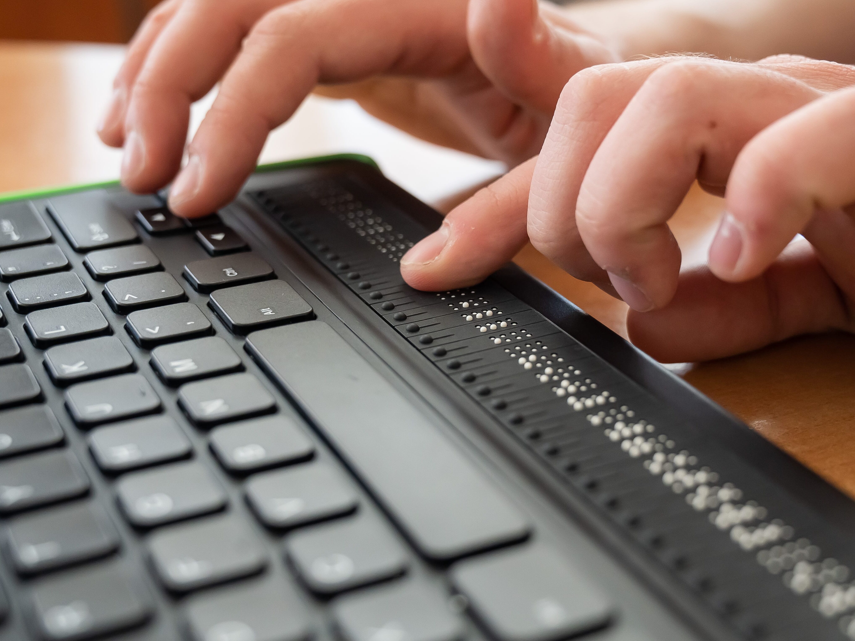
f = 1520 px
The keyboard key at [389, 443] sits 30 centimeters from the camera.
